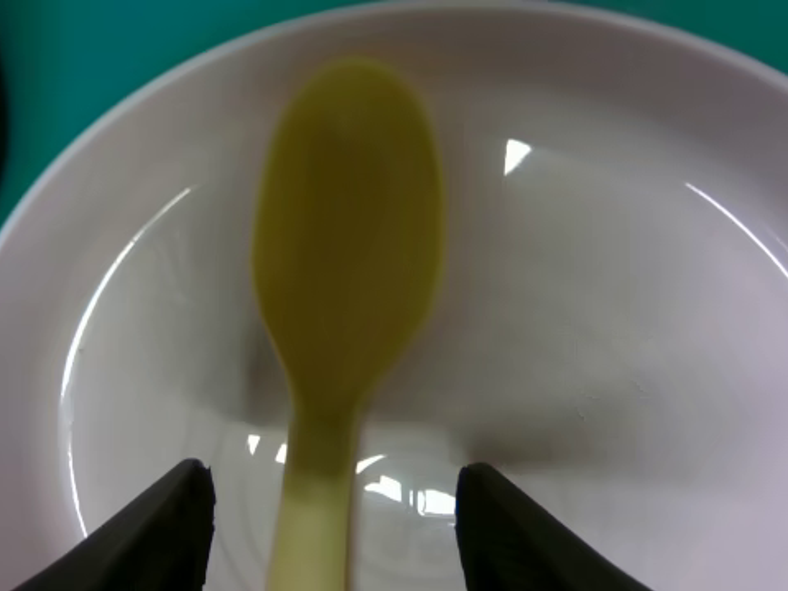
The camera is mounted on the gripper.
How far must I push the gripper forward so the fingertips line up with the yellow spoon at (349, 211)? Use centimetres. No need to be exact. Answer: 2
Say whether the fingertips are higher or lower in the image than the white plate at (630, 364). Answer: Lower.
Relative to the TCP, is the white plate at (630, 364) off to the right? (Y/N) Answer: Y.
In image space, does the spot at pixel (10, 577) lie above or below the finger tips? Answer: Below.
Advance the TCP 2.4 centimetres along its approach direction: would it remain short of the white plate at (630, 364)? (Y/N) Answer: N.
